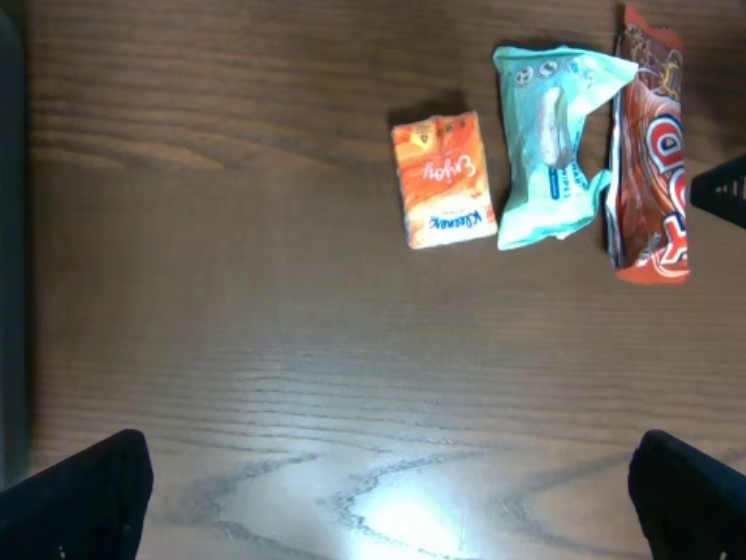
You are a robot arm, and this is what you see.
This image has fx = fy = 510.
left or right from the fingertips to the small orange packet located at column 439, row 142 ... Right.
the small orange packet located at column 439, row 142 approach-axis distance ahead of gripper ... 23cm.
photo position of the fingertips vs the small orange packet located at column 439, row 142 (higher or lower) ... Lower.
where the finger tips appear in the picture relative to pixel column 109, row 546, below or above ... Above.
